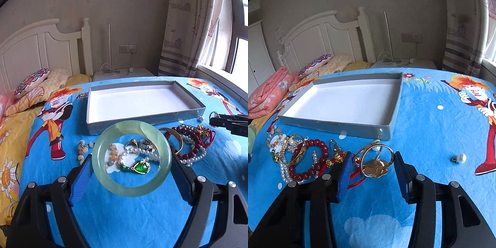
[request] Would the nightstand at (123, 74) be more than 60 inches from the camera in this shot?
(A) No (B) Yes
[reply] (A) No
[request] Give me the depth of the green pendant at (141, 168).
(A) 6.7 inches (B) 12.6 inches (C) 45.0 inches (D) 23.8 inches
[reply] (A) 6.7 inches
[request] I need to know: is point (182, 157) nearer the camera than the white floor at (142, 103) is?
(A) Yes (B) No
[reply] (A) Yes
